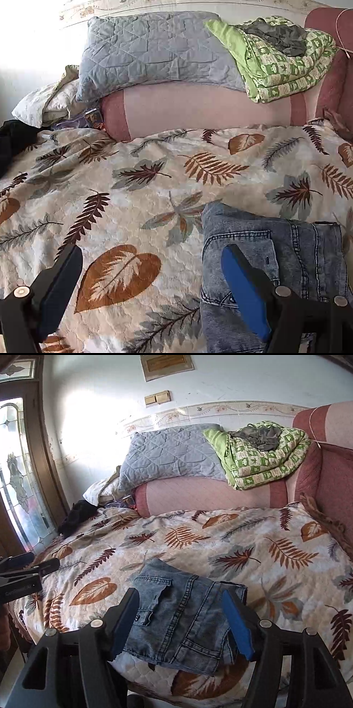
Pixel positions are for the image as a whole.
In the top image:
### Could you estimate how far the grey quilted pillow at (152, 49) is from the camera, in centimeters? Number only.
65.9

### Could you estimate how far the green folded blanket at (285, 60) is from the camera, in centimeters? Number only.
58.3

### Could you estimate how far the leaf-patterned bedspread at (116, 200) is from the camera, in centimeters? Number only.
47.6

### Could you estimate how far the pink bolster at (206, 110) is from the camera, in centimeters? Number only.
74.1

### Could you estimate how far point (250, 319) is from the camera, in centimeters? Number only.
7.2

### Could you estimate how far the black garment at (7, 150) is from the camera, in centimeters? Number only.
64.0

